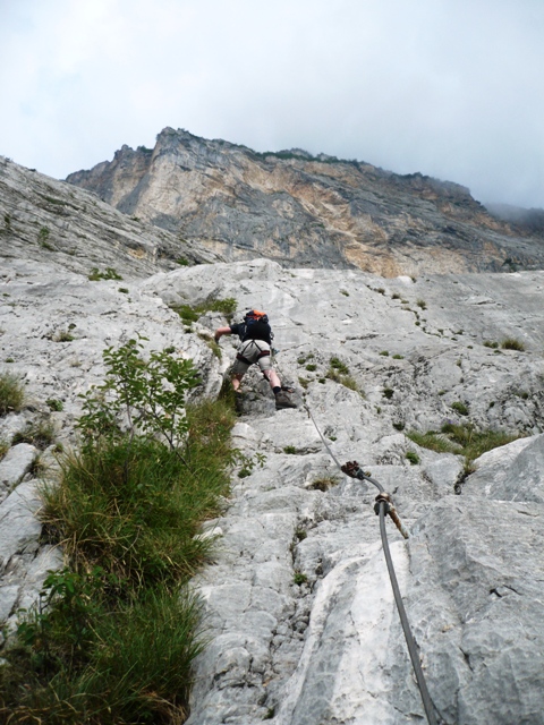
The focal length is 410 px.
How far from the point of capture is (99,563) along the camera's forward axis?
356 cm

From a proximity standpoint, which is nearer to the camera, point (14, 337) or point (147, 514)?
point (147, 514)

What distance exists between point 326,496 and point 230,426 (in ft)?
9.95

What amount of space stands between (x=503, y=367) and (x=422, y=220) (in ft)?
240

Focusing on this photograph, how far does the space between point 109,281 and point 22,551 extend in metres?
10.6

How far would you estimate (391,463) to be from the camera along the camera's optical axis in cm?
679

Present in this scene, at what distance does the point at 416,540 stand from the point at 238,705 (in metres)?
1.66

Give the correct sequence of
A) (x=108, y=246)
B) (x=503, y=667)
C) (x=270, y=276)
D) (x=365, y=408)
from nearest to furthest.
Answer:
1. (x=503, y=667)
2. (x=365, y=408)
3. (x=270, y=276)
4. (x=108, y=246)

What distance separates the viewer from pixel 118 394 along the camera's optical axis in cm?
683

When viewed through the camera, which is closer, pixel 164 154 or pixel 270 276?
pixel 270 276

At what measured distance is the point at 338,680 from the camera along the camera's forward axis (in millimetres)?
2211

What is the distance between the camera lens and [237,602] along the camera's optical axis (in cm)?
343

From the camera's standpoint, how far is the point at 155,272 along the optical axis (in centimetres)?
2202

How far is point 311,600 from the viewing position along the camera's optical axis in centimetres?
339

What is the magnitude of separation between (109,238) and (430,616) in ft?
77.9

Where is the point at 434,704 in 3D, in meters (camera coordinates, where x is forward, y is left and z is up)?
(1.96, -0.78, -1.64)

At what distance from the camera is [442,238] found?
239ft

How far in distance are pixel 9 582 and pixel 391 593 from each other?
305 cm

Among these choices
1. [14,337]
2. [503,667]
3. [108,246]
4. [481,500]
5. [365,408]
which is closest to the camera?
[503,667]

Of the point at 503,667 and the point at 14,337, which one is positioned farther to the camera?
the point at 14,337

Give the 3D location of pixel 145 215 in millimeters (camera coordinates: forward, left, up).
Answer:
(66625, 20606, 23933)

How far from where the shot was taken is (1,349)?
24.1 feet

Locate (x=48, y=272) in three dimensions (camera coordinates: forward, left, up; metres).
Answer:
(13.45, 7.37, 2.97)
